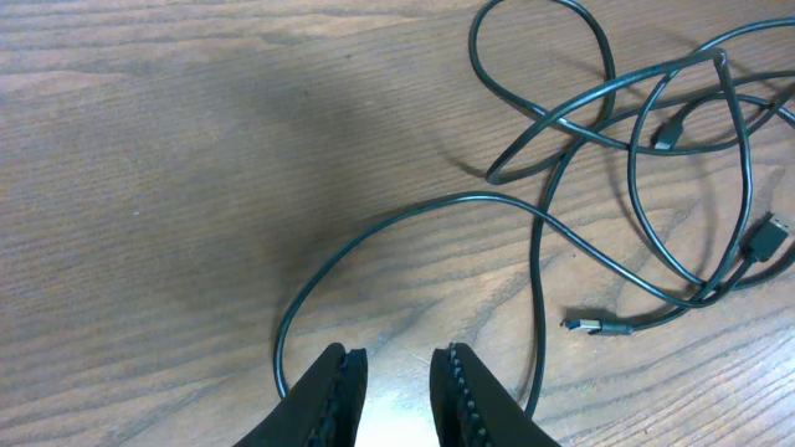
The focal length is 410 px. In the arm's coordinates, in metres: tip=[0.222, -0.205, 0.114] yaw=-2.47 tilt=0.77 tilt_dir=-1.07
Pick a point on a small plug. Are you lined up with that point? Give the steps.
Small plug: pixel (772, 234)
Going straight down, the gripper lands at: (359, 356)
Gap right in the image ≈ 0.265 m
Gap up in the image ≈ 0.077 m
Image right, in the arm's axes = (cos(yaw), sin(yaw)) = (cos(-2.47), sin(-2.47)) = (-0.783, -0.622)
Image up, in the arm's axes = (-sin(yaw), cos(yaw)) = (0.622, -0.783)
Move = gap right × image right + gap up × image up = 0.265 × (-0.783, -0.622) + 0.077 × (0.622, -0.783) = (-0.160, -0.225) m
New position = tip + move = (0.222, -0.205) + (-0.160, -0.225) = (0.062, -0.430) m
Length of the move = √((-0.160)² + (-0.225)²) = 0.276 m
Lined up (within 0.02 m)? 0.276 ≥ 0.02, so no
